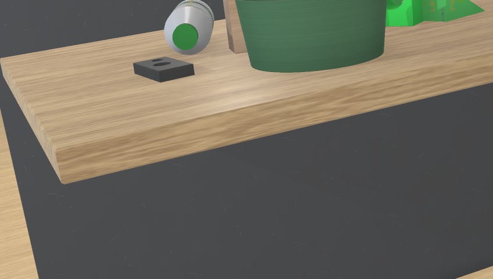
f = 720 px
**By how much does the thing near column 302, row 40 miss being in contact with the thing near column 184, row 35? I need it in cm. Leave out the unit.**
7.1

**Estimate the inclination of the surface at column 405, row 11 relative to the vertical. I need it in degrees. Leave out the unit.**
0

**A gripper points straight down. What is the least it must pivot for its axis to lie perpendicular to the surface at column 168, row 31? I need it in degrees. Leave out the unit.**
80

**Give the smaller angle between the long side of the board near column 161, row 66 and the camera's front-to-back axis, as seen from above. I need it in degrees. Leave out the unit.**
27

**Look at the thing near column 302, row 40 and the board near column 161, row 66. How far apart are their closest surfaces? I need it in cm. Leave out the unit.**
6.0

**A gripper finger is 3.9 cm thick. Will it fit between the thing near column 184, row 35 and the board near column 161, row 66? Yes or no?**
No.

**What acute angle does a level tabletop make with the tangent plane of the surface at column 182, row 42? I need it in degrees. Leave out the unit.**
90

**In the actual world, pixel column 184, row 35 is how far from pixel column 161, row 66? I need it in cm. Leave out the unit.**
8.4

